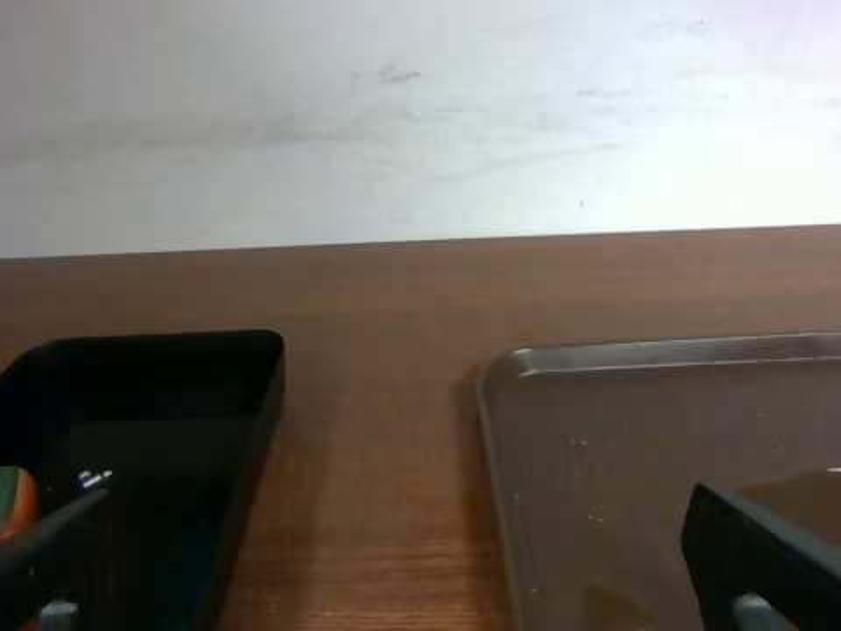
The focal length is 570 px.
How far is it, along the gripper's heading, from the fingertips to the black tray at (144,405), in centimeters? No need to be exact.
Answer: Still 26 centimeters.
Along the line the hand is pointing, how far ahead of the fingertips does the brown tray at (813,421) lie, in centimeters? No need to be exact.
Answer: About 22 centimeters along the axis.
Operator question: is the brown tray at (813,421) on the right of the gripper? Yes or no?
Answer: yes
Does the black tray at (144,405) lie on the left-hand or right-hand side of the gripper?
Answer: Left.
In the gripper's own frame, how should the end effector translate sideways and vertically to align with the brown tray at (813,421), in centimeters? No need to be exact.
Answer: Go 25 centimeters right and 14 centimeters down.
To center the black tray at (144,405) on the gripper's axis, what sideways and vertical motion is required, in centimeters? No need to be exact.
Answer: Move the gripper 19 centimeters left and 16 centimeters down.
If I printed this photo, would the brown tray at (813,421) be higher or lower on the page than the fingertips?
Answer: In the photo, the brown tray at (813,421) appears higher than the fingertips.
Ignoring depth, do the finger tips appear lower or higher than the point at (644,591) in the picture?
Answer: The finger tips are higher in the picture.
